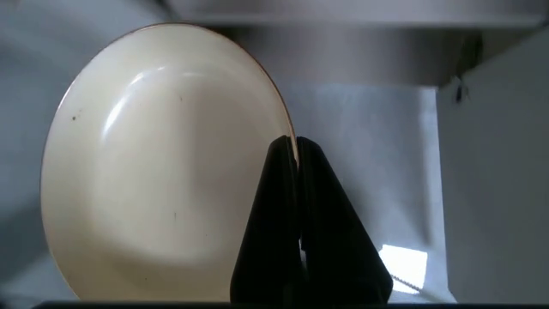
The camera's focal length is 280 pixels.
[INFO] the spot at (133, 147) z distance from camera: 0.17 m
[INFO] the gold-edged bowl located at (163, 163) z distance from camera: 0.17 m
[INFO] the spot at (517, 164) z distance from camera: 0.30 m
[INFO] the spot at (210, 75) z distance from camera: 0.16 m
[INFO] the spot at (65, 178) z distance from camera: 0.16 m
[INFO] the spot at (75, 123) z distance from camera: 0.17 m
